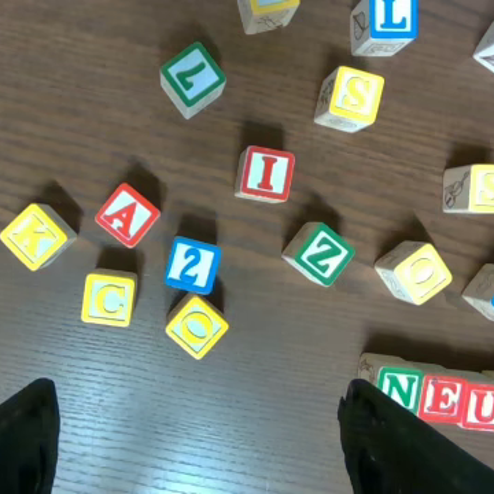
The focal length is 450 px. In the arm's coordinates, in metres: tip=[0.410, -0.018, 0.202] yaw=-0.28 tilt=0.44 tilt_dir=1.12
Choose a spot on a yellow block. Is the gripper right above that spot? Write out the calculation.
Yellow block: pixel (198, 327)
Where the gripper would land: (171, 289)
Offset right in the picture: about 0.016 m
Offset up in the picture: about -0.020 m
Picture right, in the arm's axes = (cos(yaw), sin(yaw)) = (cos(-0.28), sin(-0.28)) = (0.961, -0.276)
Picture up, in the arm's axes = (-sin(yaw), cos(yaw)) = (0.276, 0.961)
Move = offset right * picture right + offset up * picture up = 0.016 * (0.961, -0.276) + (-0.020) * (0.276, 0.961) = (0.010, -0.024) m
Goal = tip + move = (0.410, -0.018) + (0.010, -0.024) = (0.420, -0.042) m
Distance to move = sqrt(0.010^2 + (-0.024)^2) = 0.026 m
Lined up (within 0.02 m)? 0.026 >= 0.02, so no
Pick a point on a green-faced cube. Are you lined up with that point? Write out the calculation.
Green-faced cube: pixel (191, 76)
Where the gripper would land: (171, 289)
Offset right in the picture: about 0.010 m
Offset up in the picture: about 0.132 m
Picture right, in the arm's axes = (cos(yaw), sin(yaw)) = (cos(-0.28), sin(-0.28)) = (0.961, -0.276)
Picture up, in the arm's axes = (-sin(yaw), cos(yaw)) = (0.276, 0.961)
Move = offset right * picture right + offset up * picture up = 0.010 * (0.961, -0.276) + 0.132 * (0.276, 0.961) = (0.046, 0.124) m
Goal = tip + move = (0.410, -0.018) + (0.046, 0.124) = (0.456, 0.106) m
Distance to move = sqrt(0.046^2 + 0.124^2) = 0.132 m
Lined up (within 0.02 m)? 0.132 >= 0.02, so no
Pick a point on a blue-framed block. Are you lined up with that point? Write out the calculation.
Blue-framed block: pixel (185, 283)
Where the gripper would land: (171, 289)
Offset right in the picture: about 0.008 m
Offset up in the picture: about 0.008 m
Picture right, in the arm's axes = (cos(yaw), sin(yaw)) = (cos(-0.28), sin(-0.28)) = (0.961, -0.276)
Picture up, in the arm's axes = (-sin(yaw), cos(yaw)) = (0.276, 0.961)
Move = offset right * picture right + offset up * picture up = 0.008 * (0.961, -0.276) + 0.008 * (0.276, 0.961) = (0.010, 0.005) m
Goal = tip + move = (0.410, -0.018) + (0.010, 0.005) = (0.420, -0.013) m
Distance to move = sqrt(0.010^2 + 0.005^2) = 0.011 m
Lined up (within 0.02 m)? 0.011 < 0.02, so yes
